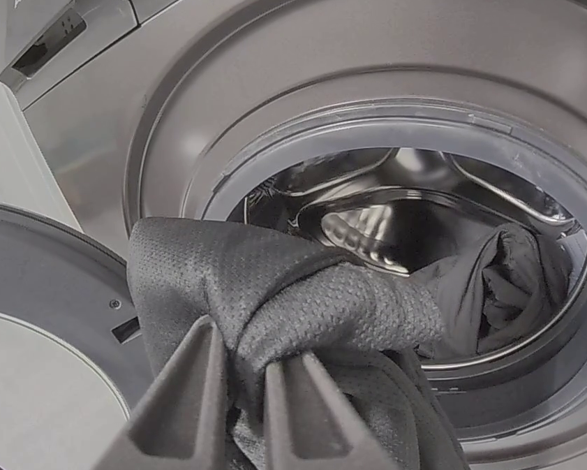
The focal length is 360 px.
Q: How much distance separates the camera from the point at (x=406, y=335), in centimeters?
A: Roughly 9.4 centimeters from the viewpoint.
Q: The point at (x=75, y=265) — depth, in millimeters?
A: Approximately 271 millimeters.
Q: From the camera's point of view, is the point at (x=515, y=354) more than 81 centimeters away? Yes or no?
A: No.
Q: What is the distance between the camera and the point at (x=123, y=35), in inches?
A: Depth: 7.4 inches.
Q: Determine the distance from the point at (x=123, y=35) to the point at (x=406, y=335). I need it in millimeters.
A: The distance is about 223 millimeters.
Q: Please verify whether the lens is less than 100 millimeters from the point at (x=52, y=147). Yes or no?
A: No.
